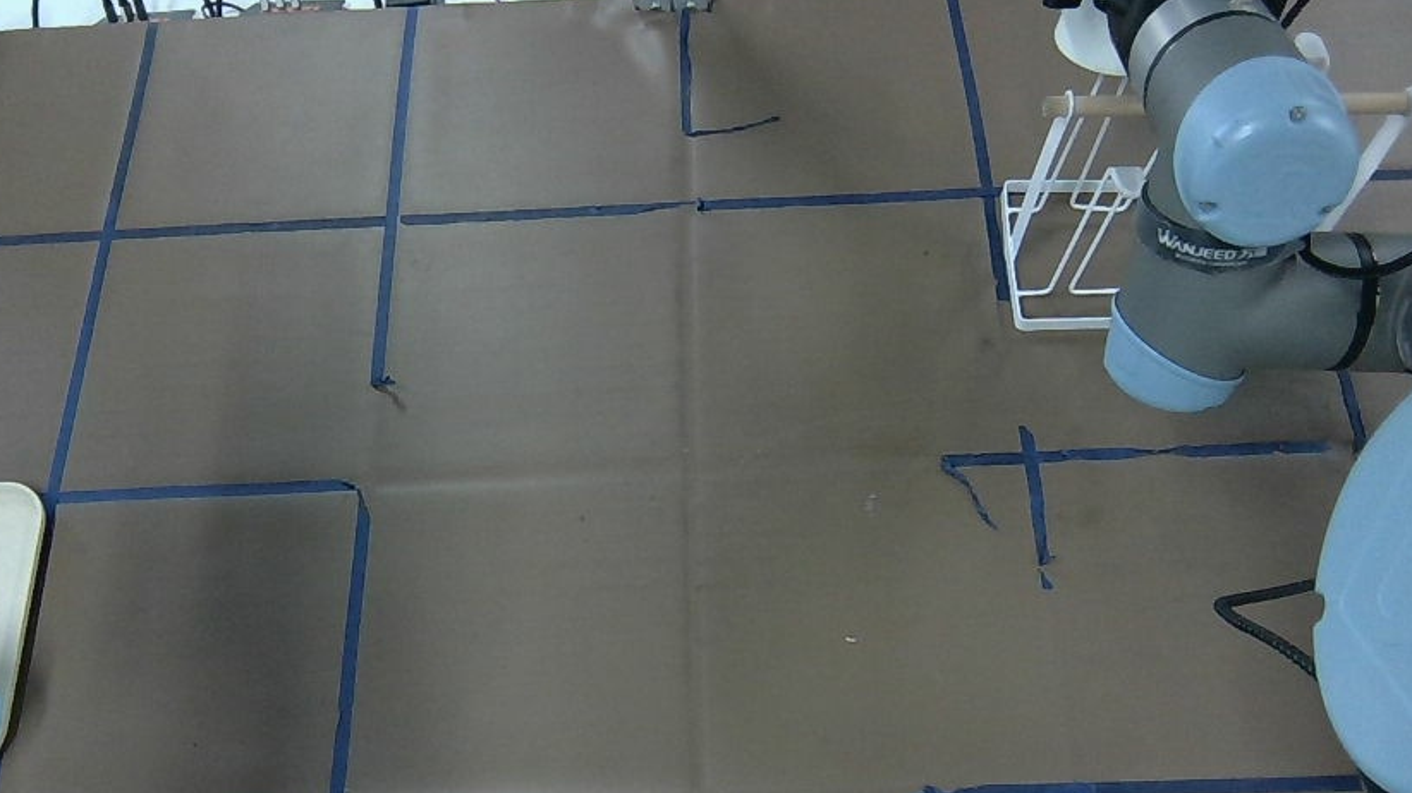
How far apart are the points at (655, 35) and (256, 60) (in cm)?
36.3
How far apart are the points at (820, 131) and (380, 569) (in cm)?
50.8
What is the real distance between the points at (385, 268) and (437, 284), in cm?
4.9
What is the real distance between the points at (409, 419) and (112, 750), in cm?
31.1
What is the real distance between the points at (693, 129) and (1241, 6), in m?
0.490
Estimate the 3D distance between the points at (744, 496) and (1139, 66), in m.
0.382
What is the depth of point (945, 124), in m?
1.000
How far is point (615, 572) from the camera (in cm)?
85.8
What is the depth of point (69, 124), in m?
1.053
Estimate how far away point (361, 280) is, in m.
0.975
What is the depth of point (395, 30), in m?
1.084
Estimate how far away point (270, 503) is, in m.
0.895
